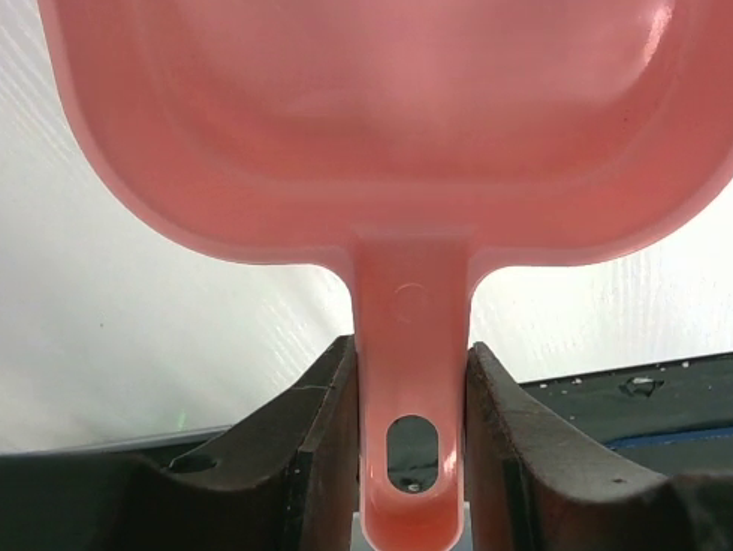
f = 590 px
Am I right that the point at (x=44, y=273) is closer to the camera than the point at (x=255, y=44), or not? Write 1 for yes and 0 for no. 0
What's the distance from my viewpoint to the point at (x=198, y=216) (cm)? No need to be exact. about 13 cm
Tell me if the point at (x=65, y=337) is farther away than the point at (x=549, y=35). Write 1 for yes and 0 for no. 1
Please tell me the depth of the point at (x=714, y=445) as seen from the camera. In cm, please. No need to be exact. about 29 cm
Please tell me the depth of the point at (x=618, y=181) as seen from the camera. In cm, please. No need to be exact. about 13 cm
